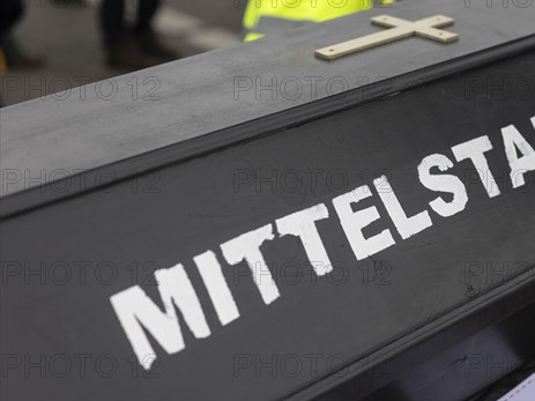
Let me know the depth of the wooden cross. Measure in centimeters.
about 210 cm
